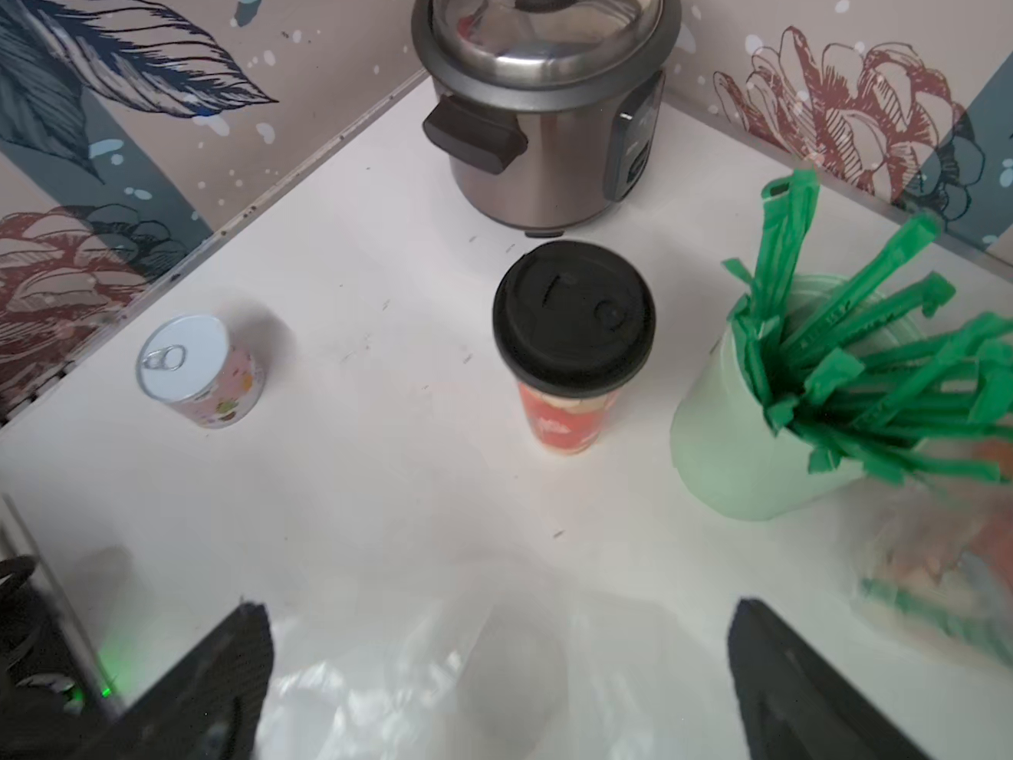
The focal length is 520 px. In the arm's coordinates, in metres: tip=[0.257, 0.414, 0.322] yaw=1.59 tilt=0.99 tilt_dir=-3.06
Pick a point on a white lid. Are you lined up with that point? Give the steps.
White lid: pixel (180, 360)
Going straight down, the gripper lands at: (541, 647)
Gap right in the image: about -0.284 m
Gap up in the image: about 0.184 m
Image right, in the arm's axes = (cos(yaw), sin(yaw)) = (cos(1.59), sin(1.59)) = (-0.019, 1.000)
Image up, in the arm's axes = (-sin(yaw), cos(yaw)) = (-1.000, -0.019)
Move = gap right * image right + gap up * image up = -0.284 * (-0.019, 1.000) + 0.184 * (-1.000, -0.019) = (-0.179, -0.287) m
Goal = tip + move = (0.257, 0.414) + (-0.179, -0.287) = (0.078, 0.127) m
Length of the move = sqrt((-0.179)^2 + (-0.287)^2) = 0.338 m
Lined up (within 0.02 m)? 0.338 >= 0.02, so no
